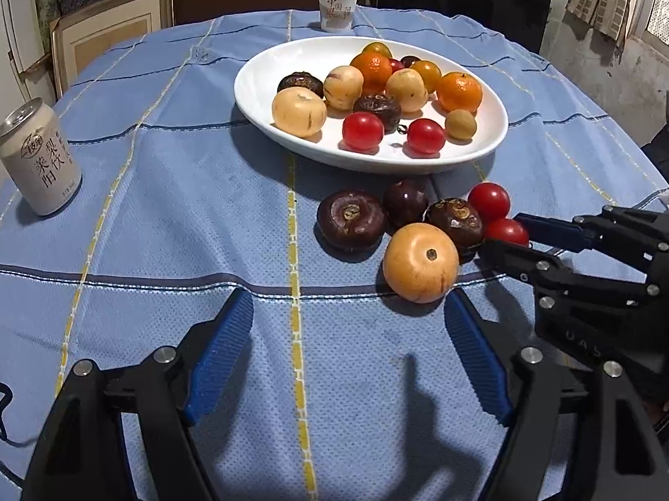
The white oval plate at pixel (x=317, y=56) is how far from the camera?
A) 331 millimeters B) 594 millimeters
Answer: A
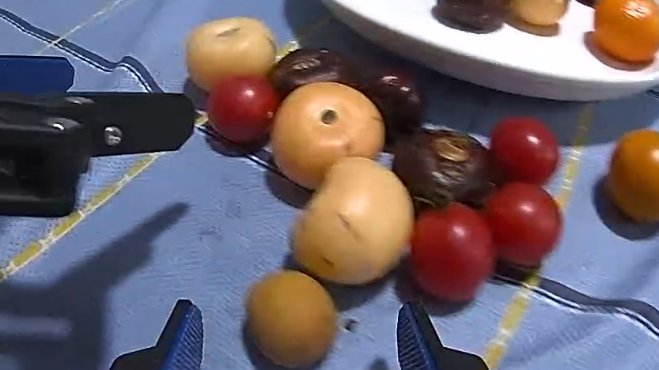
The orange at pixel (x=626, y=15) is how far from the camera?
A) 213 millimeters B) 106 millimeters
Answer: A
